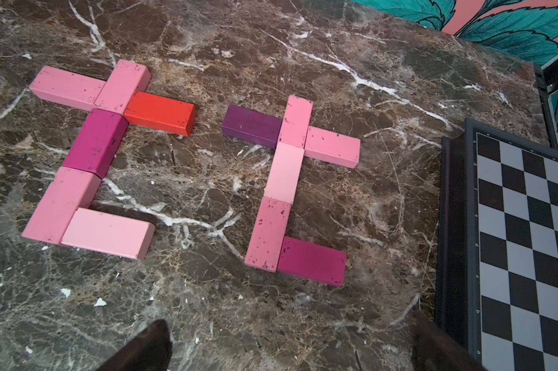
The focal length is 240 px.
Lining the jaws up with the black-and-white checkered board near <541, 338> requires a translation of 0.21 m to the right and 0.11 m down.
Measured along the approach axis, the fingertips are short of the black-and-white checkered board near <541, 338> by 0.07 m.
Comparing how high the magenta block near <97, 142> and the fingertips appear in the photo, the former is higher.
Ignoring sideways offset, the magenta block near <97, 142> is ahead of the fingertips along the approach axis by 0.16 m.
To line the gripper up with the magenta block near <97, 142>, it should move 0.18 m to the left and 0.03 m up.
